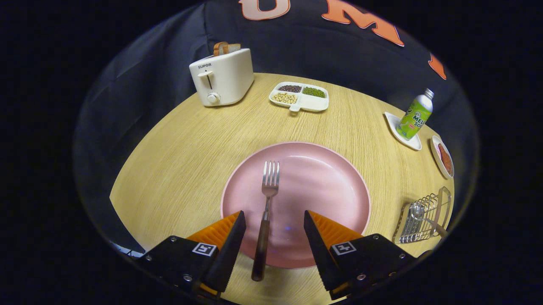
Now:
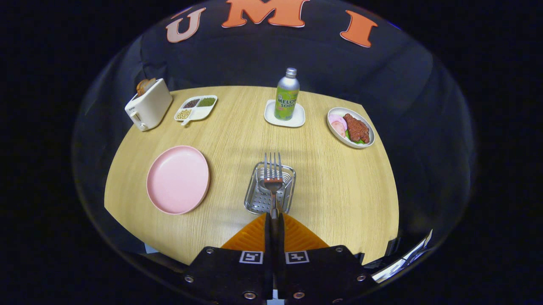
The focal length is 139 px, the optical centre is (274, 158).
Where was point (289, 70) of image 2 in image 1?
[429, 90]
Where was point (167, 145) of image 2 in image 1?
[260, 135]
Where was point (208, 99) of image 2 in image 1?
[313, 89]
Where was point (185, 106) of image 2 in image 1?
[280, 88]
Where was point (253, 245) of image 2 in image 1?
on the gripper
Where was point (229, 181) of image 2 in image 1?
[377, 211]
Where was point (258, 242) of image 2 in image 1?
on the gripper
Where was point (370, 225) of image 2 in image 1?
out of view
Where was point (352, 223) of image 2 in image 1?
out of view
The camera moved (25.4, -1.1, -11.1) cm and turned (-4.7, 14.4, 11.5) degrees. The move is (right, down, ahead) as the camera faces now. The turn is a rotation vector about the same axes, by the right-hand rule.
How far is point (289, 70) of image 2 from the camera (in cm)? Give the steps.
In image 1: (429, 90)
Lens distortion: too large to triangulate
Depth ≈ 28.3 cm
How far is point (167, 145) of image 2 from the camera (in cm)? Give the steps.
In image 1: (260, 135)
Lens distortion: too large to triangulate
Depth ≈ 36.4 cm
